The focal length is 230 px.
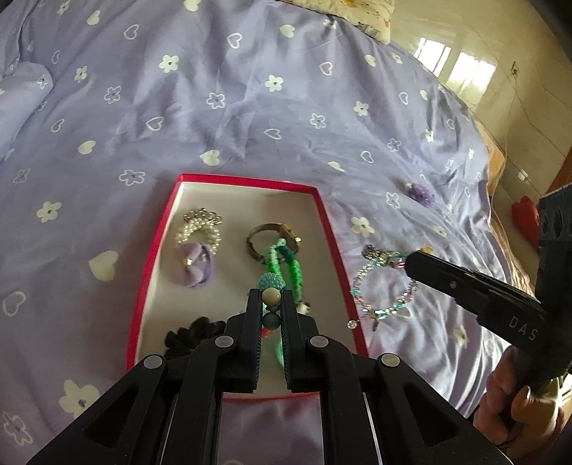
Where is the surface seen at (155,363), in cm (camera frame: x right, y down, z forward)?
(-4.4, 4.5, 6.1)

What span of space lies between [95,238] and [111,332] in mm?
121

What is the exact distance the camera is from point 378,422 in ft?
0.167

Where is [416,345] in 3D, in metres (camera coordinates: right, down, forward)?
(0.168, 0.140, 0.236)

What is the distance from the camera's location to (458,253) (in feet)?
1.370

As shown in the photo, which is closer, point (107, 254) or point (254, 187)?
point (107, 254)

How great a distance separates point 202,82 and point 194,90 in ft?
0.087

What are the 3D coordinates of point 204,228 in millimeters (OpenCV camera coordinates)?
(-99, -5, 274)

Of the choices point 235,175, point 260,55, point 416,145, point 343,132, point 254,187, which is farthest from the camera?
point 416,145

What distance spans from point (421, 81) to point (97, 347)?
95.8 centimetres

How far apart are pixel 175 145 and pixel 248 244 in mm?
245

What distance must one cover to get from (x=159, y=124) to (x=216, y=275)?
329 mm

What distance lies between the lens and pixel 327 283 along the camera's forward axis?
0.874 feet

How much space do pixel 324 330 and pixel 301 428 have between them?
0.355 feet

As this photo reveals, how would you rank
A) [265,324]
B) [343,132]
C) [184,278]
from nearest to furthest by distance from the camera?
[265,324], [184,278], [343,132]

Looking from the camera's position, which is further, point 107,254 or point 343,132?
point 343,132

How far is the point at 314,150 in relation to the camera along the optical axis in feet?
1.525

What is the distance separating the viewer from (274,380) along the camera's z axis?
0.586 ft

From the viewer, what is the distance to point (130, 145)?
32.6 cm

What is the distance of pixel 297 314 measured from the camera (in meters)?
0.098

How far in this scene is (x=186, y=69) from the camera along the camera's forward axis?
369mm

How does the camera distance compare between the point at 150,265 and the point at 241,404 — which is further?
the point at 150,265

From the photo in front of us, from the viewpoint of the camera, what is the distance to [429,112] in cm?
56.7
